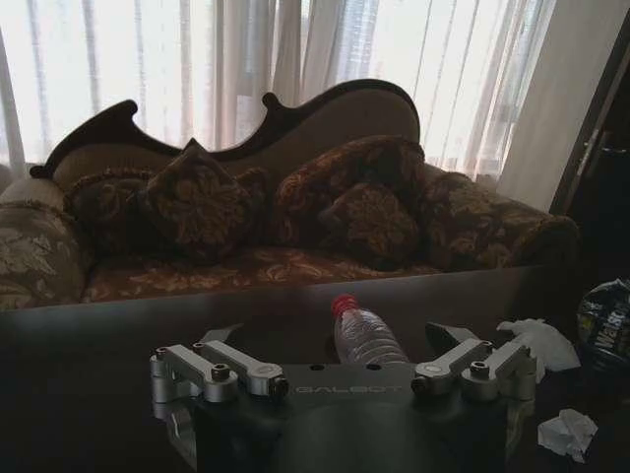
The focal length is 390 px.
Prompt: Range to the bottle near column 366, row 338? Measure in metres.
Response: 0.374

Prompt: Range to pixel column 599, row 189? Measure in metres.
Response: 2.027

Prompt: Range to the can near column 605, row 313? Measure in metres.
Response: 0.494

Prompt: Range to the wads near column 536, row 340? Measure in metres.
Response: 0.455

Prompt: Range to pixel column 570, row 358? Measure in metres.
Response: 0.448

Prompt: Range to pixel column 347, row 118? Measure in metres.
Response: 1.740

